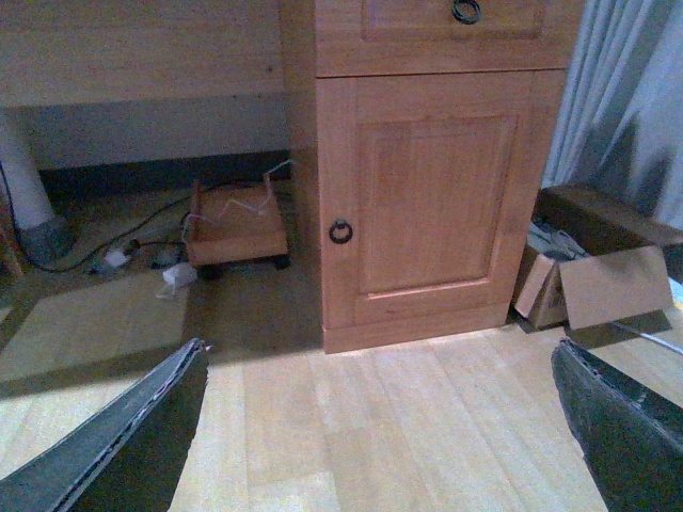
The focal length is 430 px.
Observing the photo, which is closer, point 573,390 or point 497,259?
point 573,390

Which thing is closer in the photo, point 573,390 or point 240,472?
point 573,390

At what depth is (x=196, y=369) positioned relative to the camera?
0.093m

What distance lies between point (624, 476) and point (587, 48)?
1241mm

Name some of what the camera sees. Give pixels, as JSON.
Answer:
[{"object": "open cardboard box", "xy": [598, 277]}]

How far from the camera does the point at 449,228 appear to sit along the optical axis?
78.3 cm

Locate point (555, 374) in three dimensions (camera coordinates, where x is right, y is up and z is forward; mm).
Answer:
(52, -28, 102)

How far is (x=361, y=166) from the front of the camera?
69.1 centimetres

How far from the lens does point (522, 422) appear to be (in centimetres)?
73.4

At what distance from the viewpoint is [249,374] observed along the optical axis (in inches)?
33.03

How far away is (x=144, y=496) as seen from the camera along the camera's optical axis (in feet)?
0.247

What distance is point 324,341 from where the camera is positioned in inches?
33.19

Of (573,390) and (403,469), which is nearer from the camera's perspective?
(573,390)

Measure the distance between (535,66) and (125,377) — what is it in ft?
3.042

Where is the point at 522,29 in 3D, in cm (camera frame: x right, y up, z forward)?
(26.9, 34.7, 62.9)

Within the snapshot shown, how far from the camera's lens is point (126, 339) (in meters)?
0.937

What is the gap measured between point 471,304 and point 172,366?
84.5cm

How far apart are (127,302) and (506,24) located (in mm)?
1009
